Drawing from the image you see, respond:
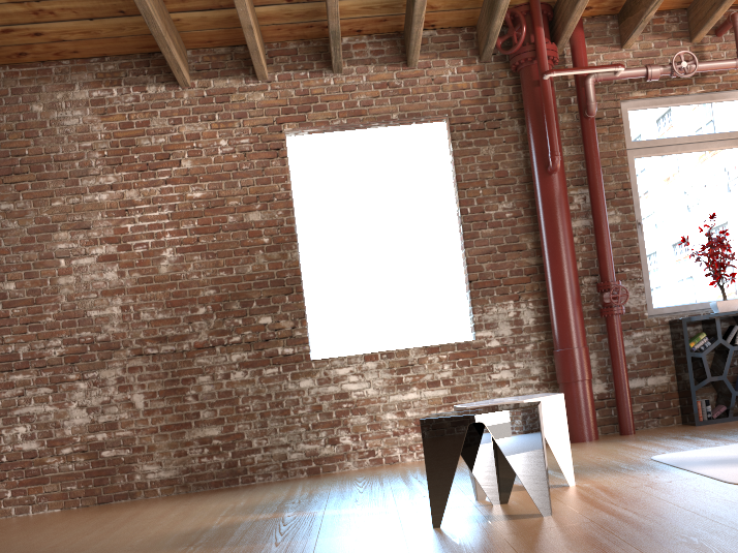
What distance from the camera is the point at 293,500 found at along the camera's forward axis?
222 inches

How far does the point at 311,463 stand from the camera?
23.0 ft

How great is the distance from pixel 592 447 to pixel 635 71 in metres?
2.90

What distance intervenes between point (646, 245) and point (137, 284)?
4021mm

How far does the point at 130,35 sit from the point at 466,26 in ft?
8.34

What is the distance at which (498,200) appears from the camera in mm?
7238

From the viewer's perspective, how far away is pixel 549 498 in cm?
388

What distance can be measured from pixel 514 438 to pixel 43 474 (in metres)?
4.41

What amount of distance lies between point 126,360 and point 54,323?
23.5 inches

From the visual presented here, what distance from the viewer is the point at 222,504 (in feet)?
19.4

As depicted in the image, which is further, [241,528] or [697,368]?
[697,368]

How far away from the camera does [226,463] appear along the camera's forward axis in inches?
275

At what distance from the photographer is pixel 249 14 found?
622 centimetres

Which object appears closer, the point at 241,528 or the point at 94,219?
the point at 241,528

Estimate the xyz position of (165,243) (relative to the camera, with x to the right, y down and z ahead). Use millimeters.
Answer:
(-1535, -243, 7182)

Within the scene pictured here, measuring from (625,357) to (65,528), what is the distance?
4130mm

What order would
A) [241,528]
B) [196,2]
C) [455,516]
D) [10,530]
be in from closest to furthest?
[455,516], [241,528], [10,530], [196,2]

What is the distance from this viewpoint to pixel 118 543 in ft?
16.0

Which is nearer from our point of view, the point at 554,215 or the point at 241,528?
the point at 241,528

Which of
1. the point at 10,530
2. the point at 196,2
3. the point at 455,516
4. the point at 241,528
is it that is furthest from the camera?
the point at 196,2

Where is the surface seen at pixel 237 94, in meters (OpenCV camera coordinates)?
(-1.01, -1.40, 7.31)

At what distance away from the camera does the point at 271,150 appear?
7264 mm

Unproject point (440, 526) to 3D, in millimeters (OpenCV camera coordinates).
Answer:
(323, 1114, 3991)
